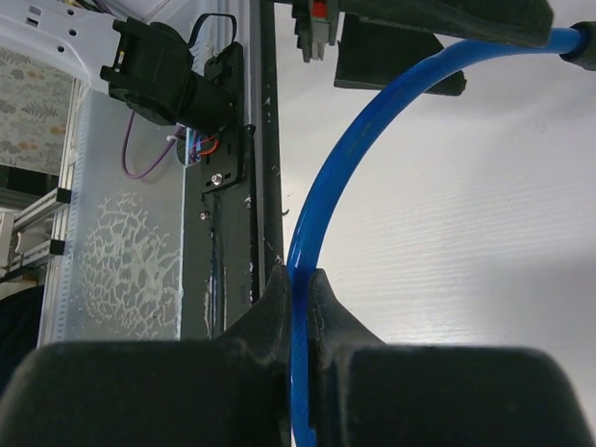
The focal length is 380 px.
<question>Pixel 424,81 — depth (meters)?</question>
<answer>0.161 m</answer>
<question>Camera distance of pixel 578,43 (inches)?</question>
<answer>7.9 in</answer>
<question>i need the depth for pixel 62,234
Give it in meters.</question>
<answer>0.749 m</answer>
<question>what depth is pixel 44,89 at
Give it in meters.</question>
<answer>1.979 m</answer>
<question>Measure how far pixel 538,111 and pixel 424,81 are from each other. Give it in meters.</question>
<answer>0.158 m</answer>
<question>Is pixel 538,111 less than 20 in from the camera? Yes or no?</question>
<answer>Yes</answer>
